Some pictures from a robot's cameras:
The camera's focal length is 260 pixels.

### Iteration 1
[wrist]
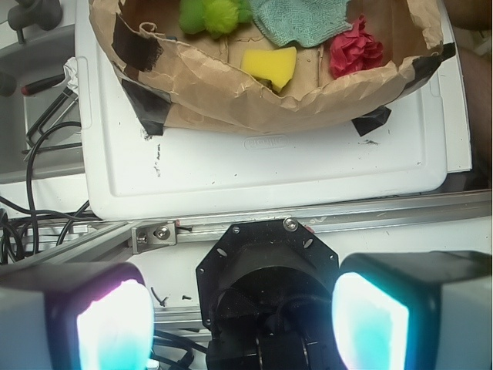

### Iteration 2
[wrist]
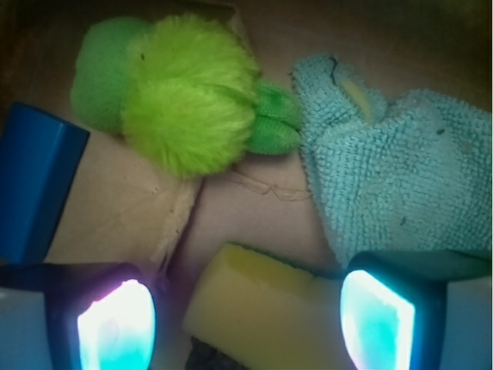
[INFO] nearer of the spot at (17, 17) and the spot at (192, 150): the spot at (192, 150)
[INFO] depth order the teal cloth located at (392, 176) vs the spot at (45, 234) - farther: the spot at (45, 234)
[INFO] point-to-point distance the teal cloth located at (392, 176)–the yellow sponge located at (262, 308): 6.1 centimeters
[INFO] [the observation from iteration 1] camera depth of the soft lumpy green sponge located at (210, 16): 25.1 centimeters
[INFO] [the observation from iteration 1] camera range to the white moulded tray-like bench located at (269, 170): 27.1 centimeters
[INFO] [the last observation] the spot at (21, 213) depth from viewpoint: 9.9 centimeters
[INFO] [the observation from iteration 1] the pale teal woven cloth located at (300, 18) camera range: 25.9 centimeters
